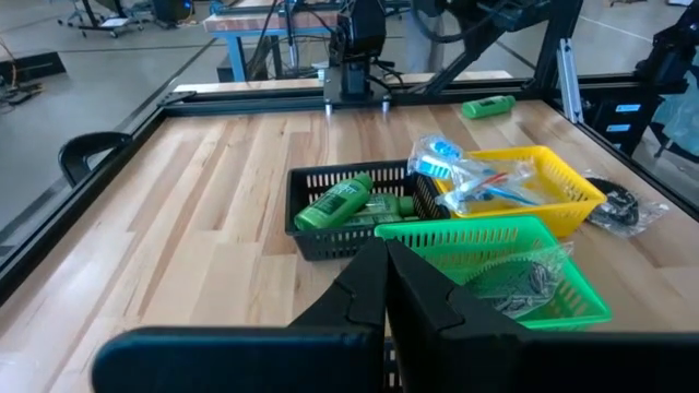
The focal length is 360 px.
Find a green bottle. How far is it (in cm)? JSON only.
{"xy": [326, 213], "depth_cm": 34.7}
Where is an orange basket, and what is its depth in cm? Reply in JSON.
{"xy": [564, 214], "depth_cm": 35.2}
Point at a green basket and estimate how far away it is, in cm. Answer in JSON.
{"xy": [457, 243], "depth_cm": 33.6}
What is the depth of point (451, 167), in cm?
35.6
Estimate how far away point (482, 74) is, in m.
0.820
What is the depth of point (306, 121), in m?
0.643
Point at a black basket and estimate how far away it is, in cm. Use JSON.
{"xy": [331, 243], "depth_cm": 35.0}
